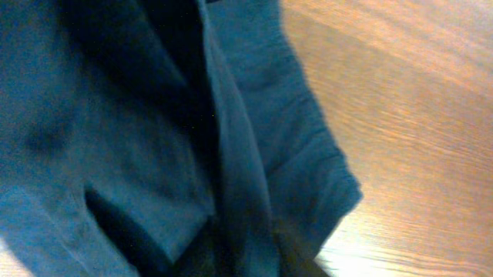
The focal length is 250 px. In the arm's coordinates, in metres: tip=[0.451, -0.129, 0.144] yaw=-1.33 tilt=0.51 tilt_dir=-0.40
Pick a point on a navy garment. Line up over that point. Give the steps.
Navy garment: pixel (172, 157)
Spot straight below the gripper: (197, 168)
Error right in the picture ~ -0.021 m
Error up in the picture ~ 0.010 m
Picture right, in the arm's axes = (cos(yaw), sin(yaw)) = (cos(-1.33), sin(-1.33)) = (0.238, -0.971)
Picture up, in the arm's axes = (-sin(yaw), cos(yaw)) = (0.971, 0.238)
Move = error right * picture right + error up * picture up = -0.021 * (0.238, -0.971) + 0.010 * (0.971, 0.238) = (0.005, 0.023) m
Goal = tip + move = (0.451, -0.129) + (0.005, 0.023) = (0.456, -0.106) m
Distance to move = sqrt(0.005**2 + 0.023**2) = 0.024 m
Lined up to begin with (within 0.02 m)? 0.024 >= 0.02, so no
